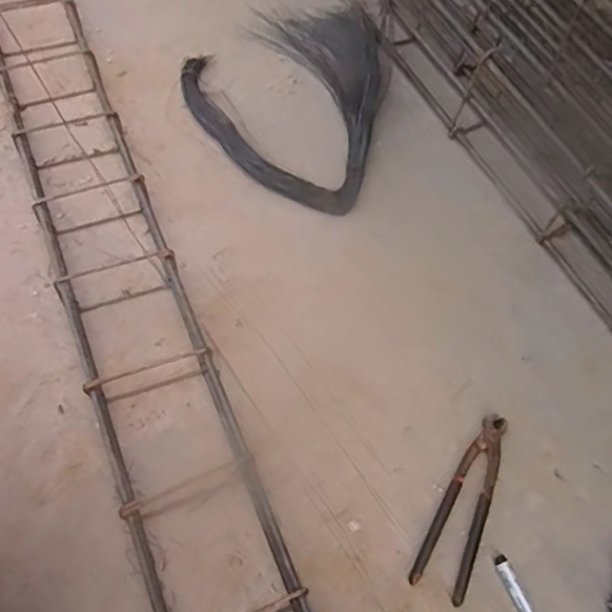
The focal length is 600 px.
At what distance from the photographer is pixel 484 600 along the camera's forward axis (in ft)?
2.06

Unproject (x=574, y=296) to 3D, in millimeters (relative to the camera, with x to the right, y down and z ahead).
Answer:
(380, -13, 851)

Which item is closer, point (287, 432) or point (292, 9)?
point (287, 432)

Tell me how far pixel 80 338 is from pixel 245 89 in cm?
52.0

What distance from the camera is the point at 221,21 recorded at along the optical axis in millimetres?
1106

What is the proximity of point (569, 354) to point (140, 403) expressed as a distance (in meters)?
0.56

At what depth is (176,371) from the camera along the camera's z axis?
2.425ft

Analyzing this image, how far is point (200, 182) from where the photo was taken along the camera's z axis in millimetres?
913

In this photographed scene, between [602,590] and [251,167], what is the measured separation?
707mm

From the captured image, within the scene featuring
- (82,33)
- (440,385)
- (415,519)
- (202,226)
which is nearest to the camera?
(415,519)

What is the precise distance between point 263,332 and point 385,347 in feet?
0.52

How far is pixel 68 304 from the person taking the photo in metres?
0.74

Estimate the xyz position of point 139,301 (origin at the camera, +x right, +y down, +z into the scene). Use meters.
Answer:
(-0.221, -0.005, 0.799)

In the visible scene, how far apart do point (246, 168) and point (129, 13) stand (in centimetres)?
43.7

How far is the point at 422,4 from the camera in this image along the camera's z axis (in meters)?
1.12

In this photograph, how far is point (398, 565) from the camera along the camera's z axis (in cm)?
64.5

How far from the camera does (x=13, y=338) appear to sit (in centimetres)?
75.7

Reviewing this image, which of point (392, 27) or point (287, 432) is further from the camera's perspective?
point (392, 27)

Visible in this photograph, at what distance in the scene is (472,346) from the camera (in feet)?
2.58

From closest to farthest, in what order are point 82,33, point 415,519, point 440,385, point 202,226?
point 415,519
point 440,385
point 202,226
point 82,33

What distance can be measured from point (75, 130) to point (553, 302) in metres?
0.74

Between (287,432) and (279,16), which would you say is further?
(279,16)

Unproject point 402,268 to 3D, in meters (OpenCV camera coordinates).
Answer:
(0.135, -0.051, 0.847)
